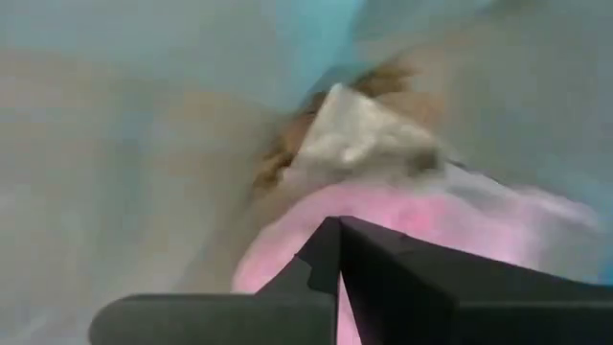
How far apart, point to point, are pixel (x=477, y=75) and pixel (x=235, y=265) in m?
~0.293 m.
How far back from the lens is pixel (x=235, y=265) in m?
~0.299 m.
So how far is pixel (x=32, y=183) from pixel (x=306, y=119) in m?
~0.241 m.
